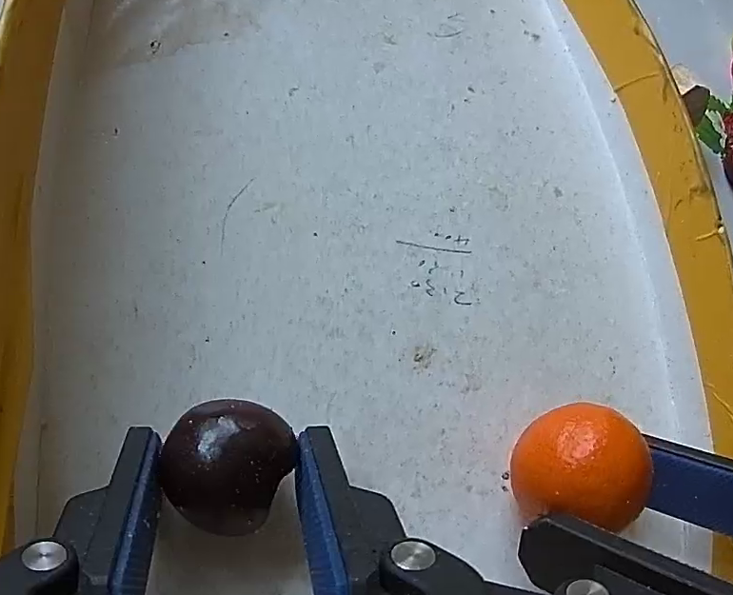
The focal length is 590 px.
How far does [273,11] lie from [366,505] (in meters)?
0.16

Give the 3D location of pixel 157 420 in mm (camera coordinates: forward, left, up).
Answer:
(125, 46, -28)

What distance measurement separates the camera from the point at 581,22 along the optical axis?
205mm

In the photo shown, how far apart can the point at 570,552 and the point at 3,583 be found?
0.10 meters

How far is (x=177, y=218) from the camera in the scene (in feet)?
0.47

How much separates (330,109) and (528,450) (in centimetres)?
11.1

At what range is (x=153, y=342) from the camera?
0.13 meters

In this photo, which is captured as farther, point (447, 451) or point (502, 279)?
point (502, 279)

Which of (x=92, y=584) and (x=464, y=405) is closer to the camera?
(x=92, y=584)

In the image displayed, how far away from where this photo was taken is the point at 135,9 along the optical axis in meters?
0.16

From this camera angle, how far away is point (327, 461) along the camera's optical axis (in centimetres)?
10.8

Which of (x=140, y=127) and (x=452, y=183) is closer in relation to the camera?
(x=140, y=127)

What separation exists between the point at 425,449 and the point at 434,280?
45 millimetres

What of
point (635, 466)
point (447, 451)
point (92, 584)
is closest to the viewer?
point (92, 584)

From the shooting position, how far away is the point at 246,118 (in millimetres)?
160

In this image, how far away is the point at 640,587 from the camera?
9.0cm

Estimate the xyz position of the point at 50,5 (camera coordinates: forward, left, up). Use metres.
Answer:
(0.122, 0.078, 0.077)

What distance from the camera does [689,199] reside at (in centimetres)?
16.4

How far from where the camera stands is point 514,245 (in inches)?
6.74

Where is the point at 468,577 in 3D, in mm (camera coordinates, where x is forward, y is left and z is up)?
(77, -17, -40)

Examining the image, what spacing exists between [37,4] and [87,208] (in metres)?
0.06

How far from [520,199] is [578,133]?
0.147 ft

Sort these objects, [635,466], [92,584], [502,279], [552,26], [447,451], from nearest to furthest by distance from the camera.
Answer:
[92,584]
[635,466]
[447,451]
[502,279]
[552,26]
